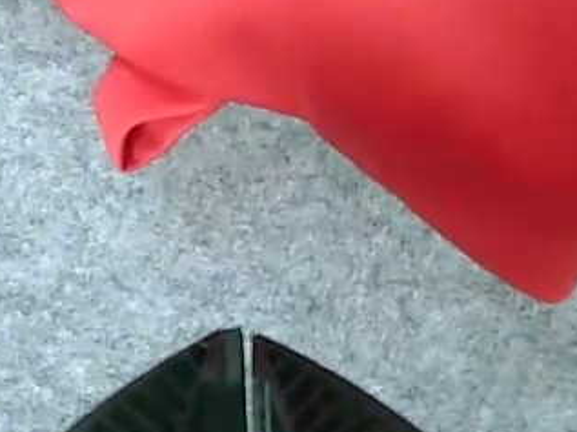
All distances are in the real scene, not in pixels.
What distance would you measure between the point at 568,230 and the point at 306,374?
0.044 meters

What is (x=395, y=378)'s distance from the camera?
0.208 meters

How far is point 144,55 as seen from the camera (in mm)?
148

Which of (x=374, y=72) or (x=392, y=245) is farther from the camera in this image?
(x=392, y=245)

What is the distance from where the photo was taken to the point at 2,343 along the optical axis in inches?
8.33

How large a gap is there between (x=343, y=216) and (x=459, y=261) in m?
0.030

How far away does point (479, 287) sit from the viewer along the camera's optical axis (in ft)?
0.651

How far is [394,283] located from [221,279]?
42 millimetres

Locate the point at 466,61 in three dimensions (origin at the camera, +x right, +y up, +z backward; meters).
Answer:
(0.023, 0.020, -0.107)

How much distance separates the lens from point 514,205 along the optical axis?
11.7 cm

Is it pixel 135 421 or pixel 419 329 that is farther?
pixel 419 329

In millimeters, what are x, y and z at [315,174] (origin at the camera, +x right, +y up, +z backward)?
(6, 10, -191)

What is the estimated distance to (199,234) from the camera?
0.651ft

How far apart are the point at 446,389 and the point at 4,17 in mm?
138

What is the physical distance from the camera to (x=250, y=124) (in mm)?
188

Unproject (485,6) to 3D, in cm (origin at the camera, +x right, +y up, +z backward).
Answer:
(2.5, 2.6, -10.3)

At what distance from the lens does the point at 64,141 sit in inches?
7.57

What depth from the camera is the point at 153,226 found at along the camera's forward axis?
0.199 metres

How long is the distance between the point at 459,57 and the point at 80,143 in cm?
11.1

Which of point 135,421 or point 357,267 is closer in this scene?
point 135,421

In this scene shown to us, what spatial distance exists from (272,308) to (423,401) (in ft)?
0.151
